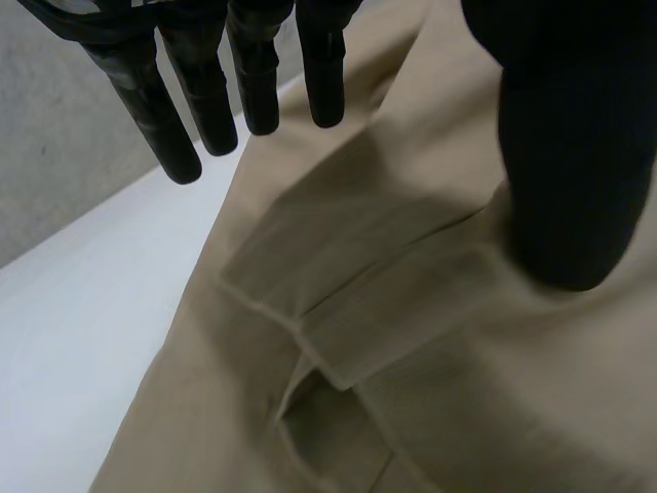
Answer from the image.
1. Could you estimate how far pixel (144, 464) is from the camera, in millimetres? Leave out the unit.
184
2. Measured from the camera, is pixel (64, 219) farther than pixel (184, 363)?
yes
3. Hey, which is nearer the camera, pixel (69, 159) or pixel (53, 355)?
pixel (53, 355)
4. What's the z-distance of pixel (77, 155) from the camera, in millimetres? Leave out the unit.
577
5. Does pixel (11, 221) lie beyond 1000 mm of the camera?
no
6. Could you work out the distance between pixel (184, 363) and pixel (53, 355), in millimetres? Leave out the unit.
141
